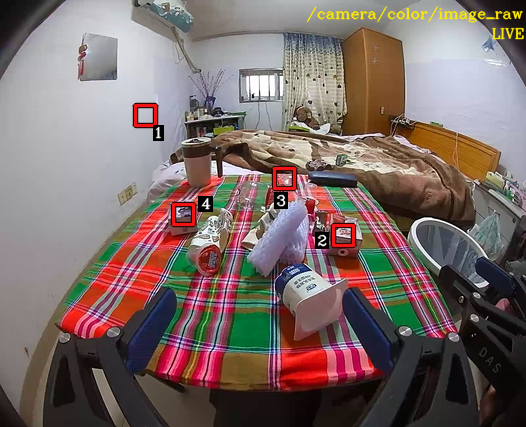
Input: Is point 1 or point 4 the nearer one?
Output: point 4
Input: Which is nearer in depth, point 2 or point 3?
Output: point 2
